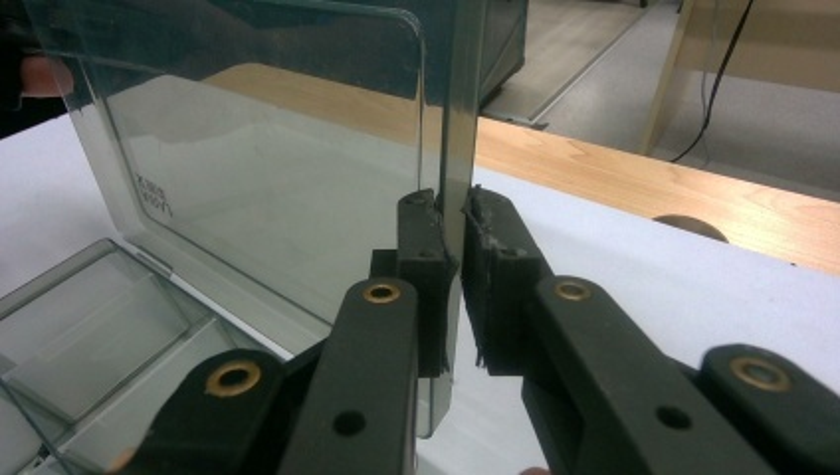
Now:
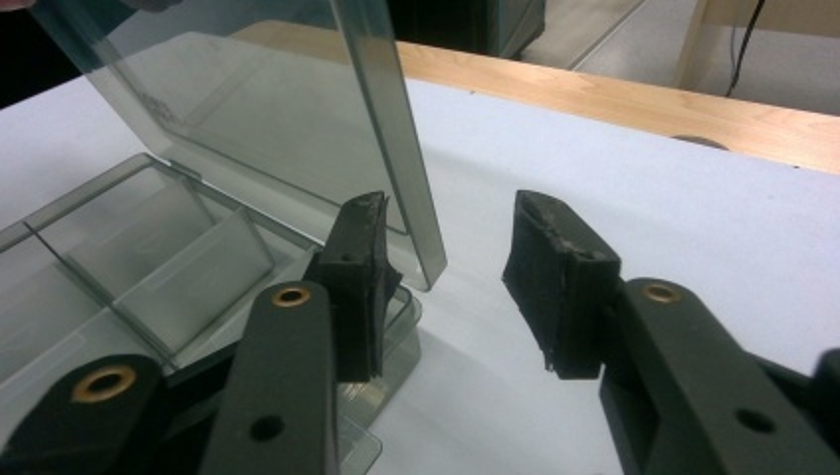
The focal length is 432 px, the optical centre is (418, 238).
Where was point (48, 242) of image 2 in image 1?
out of view
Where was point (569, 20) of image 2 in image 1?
[547, 55]
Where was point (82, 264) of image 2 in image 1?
[26, 385]
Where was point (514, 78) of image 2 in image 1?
[501, 141]
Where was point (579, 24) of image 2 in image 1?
[557, 59]
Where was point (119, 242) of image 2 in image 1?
[74, 353]
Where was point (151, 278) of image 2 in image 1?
[108, 414]
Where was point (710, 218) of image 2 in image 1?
[712, 324]
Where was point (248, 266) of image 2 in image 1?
hidden
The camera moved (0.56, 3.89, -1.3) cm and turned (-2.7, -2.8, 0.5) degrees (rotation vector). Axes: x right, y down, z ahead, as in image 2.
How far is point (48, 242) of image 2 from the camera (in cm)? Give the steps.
Match in image 1: out of view, so can't triangulate
Depth by eye: about 21.3 cm
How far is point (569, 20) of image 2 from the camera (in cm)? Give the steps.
Match in image 1: (547, 55)
Lens distortion: small
Corrected for the turn = (547, 55) rotated by (2.7, 2.8, -0.5) degrees = (572, 26)
Disparity in y = 26 - 20 = 6 px, too small to triangulate
Depth by eye: about 214.8 cm
